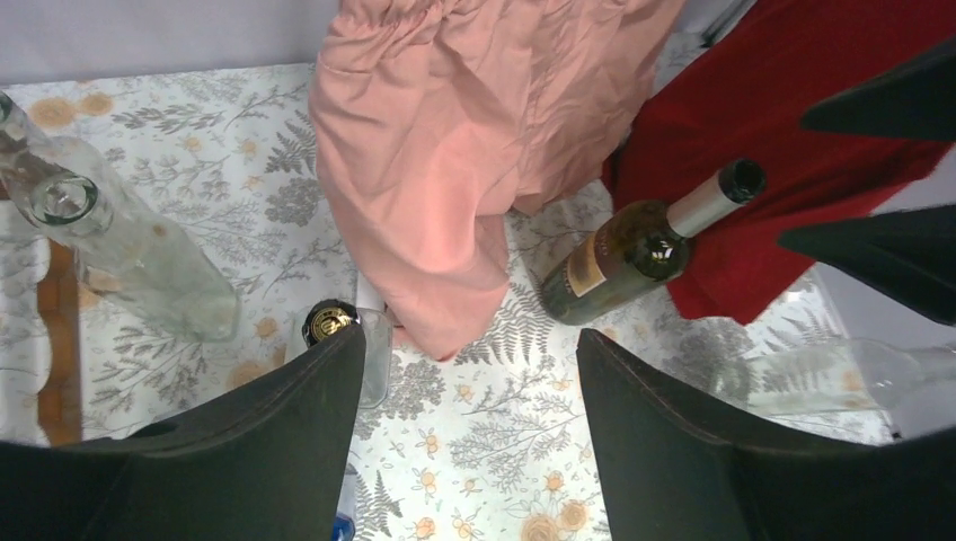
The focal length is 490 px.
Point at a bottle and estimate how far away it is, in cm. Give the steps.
Position in the image: (631, 256)
Opposite edges: (635, 201), (672, 277)
Apparent size = sqrt((672 - 635)^2 + (277 - 201)^2) = 85 px
Real size: about 6.9 cm
Depth = focal length * real size / apparent size = 490 * 6.9 / 85 = 39.8 cm
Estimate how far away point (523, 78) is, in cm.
27.8
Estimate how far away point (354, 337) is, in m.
0.136
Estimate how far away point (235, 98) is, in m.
0.557
